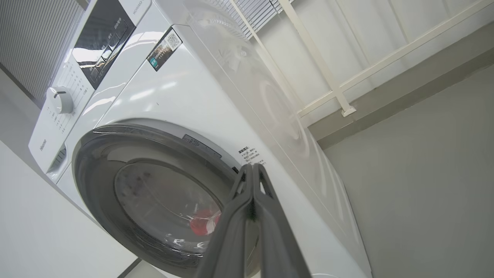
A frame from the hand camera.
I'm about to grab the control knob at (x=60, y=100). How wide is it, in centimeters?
4.3 centimeters
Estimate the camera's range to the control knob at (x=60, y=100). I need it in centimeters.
36.0 centimeters
